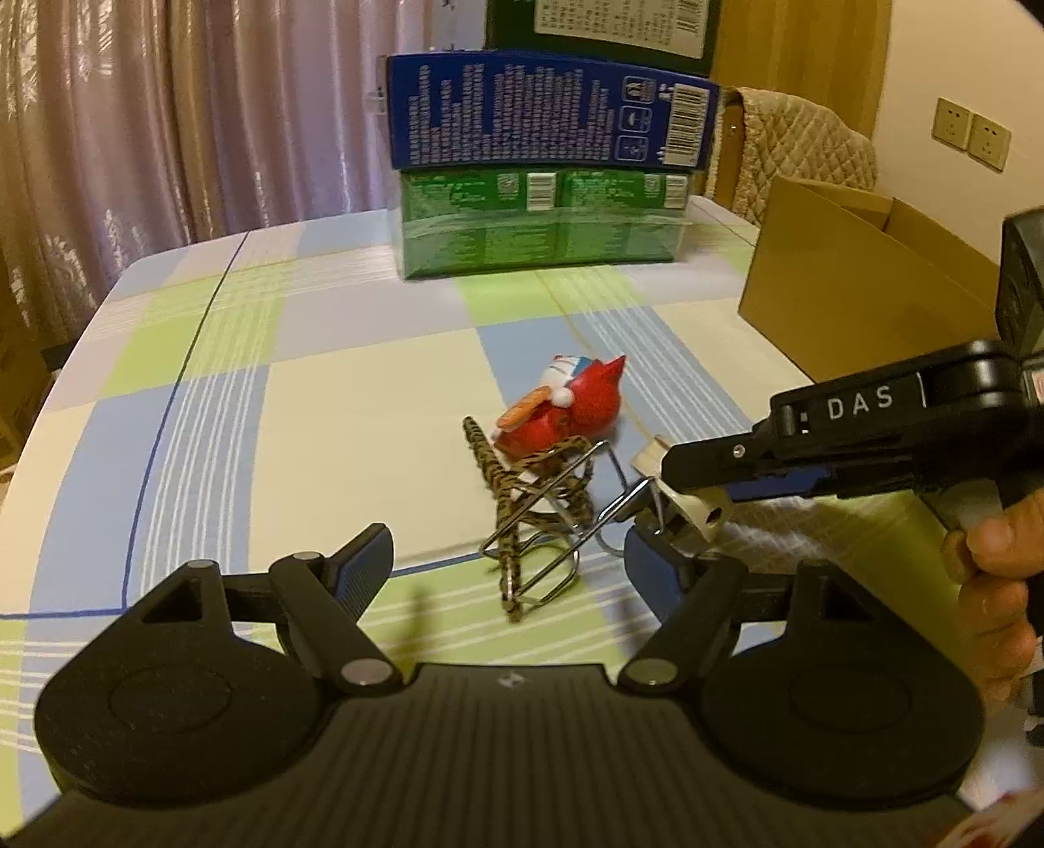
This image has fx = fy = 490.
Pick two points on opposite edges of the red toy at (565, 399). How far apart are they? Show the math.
Actual size ≈ 6.3 cm
Edge pixels: (499, 418), (618, 385)
Size in the image = sqrt((618 - 499)^2 + (418 - 385)^2) = 123 px
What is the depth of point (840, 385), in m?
0.114
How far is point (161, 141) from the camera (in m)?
0.882
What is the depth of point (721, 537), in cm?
22.1
